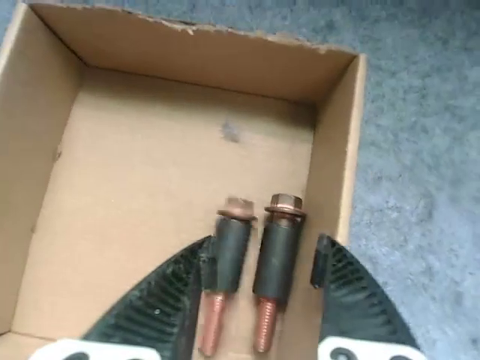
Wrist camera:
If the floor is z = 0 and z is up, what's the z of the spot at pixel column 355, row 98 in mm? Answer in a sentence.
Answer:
It's 53 mm up.
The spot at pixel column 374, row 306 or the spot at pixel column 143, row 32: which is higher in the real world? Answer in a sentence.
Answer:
The spot at pixel column 374, row 306 is higher.
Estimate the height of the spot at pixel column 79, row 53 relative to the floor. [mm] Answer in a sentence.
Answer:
Its height is 19 mm.
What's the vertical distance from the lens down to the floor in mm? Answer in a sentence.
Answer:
It's 179 mm up.
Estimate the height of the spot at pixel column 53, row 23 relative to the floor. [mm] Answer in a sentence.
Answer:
Its height is 42 mm.
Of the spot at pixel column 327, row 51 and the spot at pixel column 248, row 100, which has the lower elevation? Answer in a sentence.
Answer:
It's the spot at pixel column 248, row 100.
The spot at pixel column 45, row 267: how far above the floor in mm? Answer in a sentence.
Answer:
Its height is 0 mm.
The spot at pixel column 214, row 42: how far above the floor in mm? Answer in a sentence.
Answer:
It's 44 mm up.
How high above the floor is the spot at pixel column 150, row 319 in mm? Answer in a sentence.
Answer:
It's 91 mm up.
